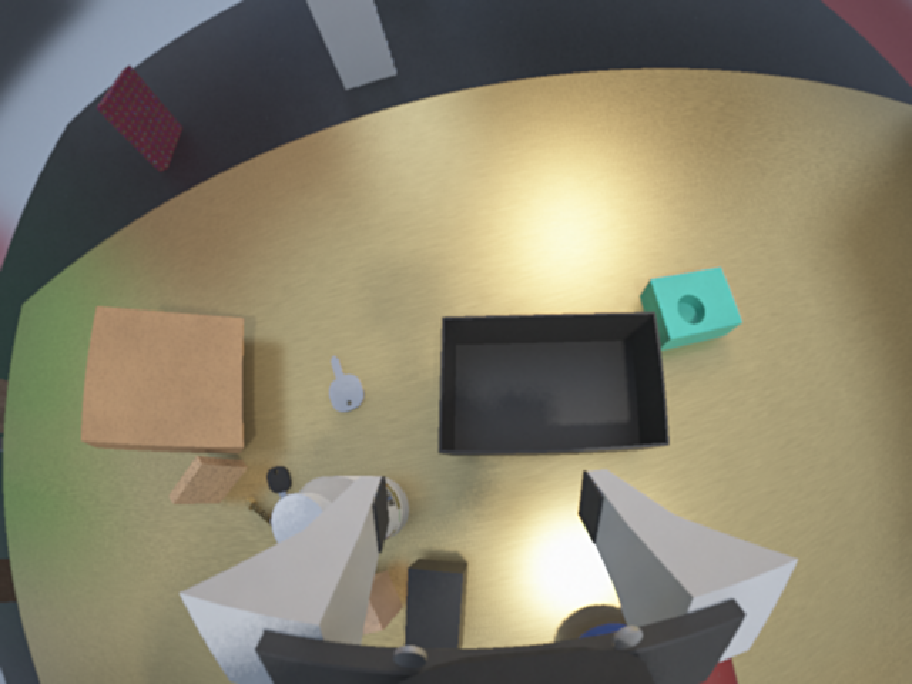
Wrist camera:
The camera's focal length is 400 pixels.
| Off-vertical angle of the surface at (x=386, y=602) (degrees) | 0 |
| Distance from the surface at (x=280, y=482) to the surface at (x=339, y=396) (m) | 0.083 |
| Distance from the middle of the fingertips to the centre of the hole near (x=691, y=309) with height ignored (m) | 0.175 |
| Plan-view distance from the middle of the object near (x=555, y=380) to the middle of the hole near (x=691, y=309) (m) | 0.116 |
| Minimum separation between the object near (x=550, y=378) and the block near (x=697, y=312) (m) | 0.016 |
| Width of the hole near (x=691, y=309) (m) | 0.023 |
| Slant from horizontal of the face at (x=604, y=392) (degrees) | 0 |
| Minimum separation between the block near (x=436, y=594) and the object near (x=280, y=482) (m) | 0.101 |
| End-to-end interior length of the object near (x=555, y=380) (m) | 0.128 |
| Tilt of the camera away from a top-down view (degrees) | 20 |
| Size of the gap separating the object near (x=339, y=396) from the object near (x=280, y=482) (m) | 0.062 |
